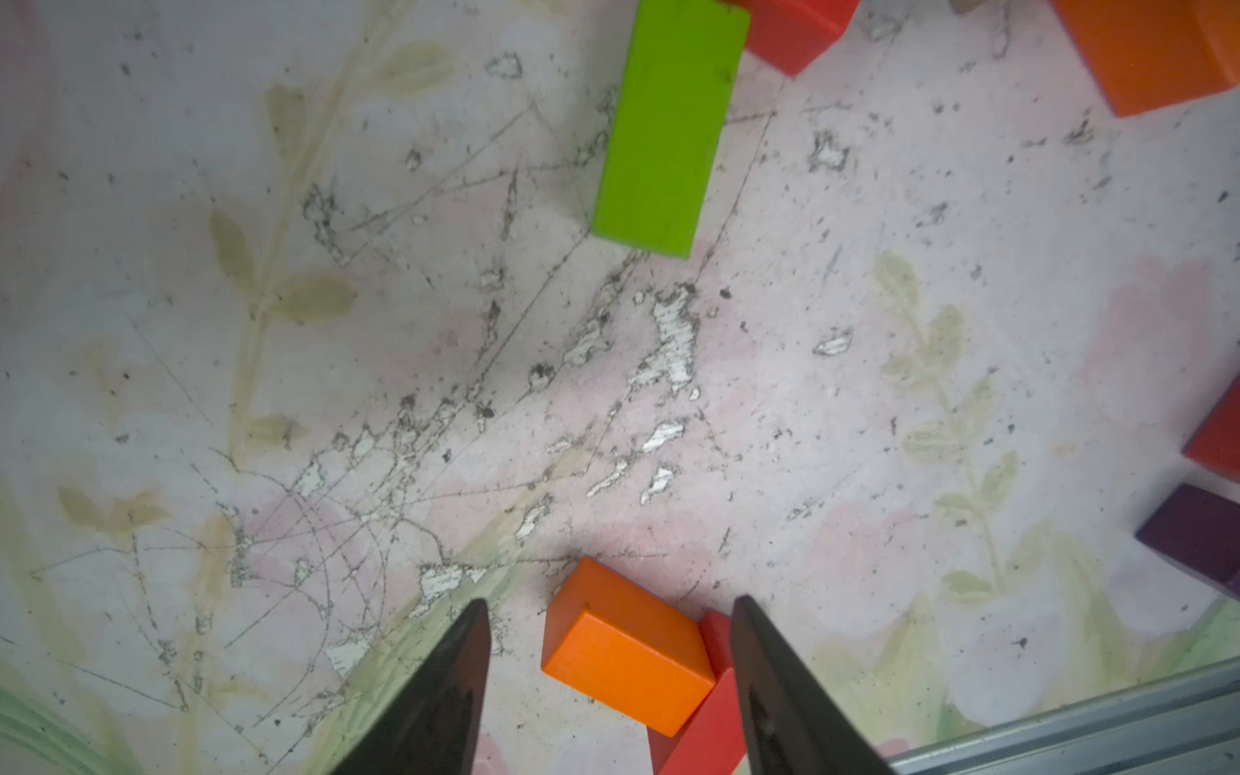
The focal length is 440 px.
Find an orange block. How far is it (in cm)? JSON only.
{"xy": [622, 647], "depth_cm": 15.5}
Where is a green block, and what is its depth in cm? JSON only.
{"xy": [686, 46], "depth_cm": 11.3}
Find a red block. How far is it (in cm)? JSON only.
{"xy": [708, 746], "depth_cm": 17.0}
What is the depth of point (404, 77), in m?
0.137
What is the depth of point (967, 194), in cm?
15.5
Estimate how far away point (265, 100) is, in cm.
13.6
